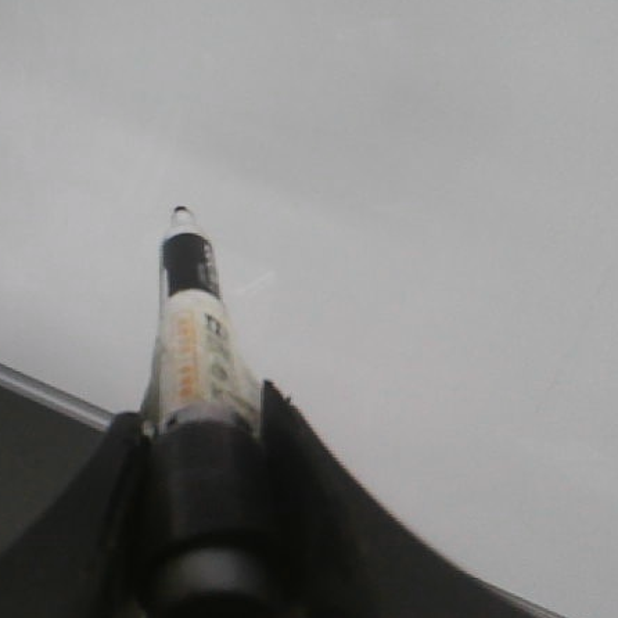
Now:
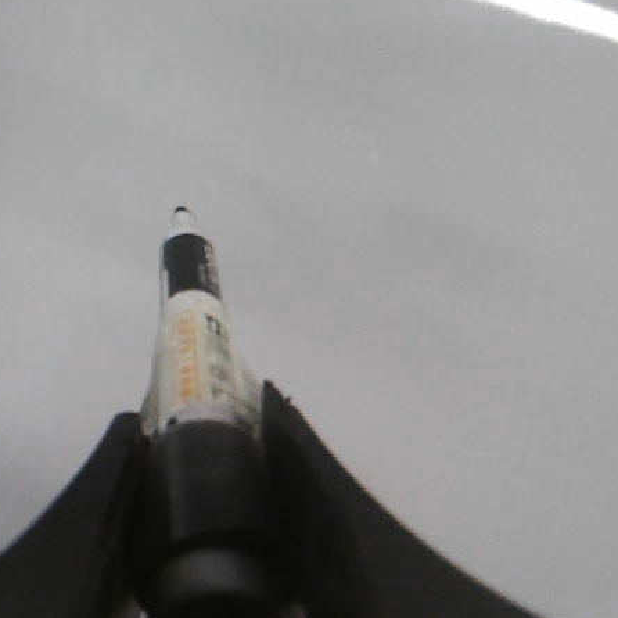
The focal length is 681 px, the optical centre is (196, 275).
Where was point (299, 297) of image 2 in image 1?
[279, 147]
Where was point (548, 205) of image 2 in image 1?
[497, 58]
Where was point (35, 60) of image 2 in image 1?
out of view
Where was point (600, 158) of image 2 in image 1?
[544, 14]
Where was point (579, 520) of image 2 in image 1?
[509, 335]
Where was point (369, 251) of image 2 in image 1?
[341, 103]
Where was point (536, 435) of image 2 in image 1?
[477, 264]
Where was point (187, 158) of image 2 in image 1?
[180, 17]
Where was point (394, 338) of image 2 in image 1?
[360, 182]
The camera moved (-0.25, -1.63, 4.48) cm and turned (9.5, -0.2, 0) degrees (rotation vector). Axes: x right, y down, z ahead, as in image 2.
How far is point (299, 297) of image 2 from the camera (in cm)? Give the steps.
Match in image 1: (279, 147)
Lens distortion: small
With the camera's turn undone = (279, 147) rotated by (-9.5, 0.2, 0) degrees = (280, 261)
Parallax in y = 261 - 297 = -36 px
Pixels from centre = 261 - 275 = -14 px
Depth = (focal length × move down - pixels from centre × move ahead) / parallax = (681 × (-1.63) - (-14) × 4.48) / (-36) = (-1110.03 - (-62.72)) / (-36) = -1047.31 / (-36) = 29.1 cm
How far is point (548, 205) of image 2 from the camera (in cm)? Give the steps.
Match in image 1: (497, 58)
Lens distortion: small
With the camera's turn undone = (497, 58) rotated by (-9.5, 0.2, 0) degrees = (489, 177)
Parallax in x = 489 - 548 = -59 px
Pixels from centre = 489 - 196 = 293 px
Depth = (focal length × move right - pixels from centre × move ahead) / parallax = (681 × (-0.25) - 293 × 4.48) / (-59) = (-170.25 - 1312.64) / (-59) = -1482.89 / (-59) = 25.1 cm
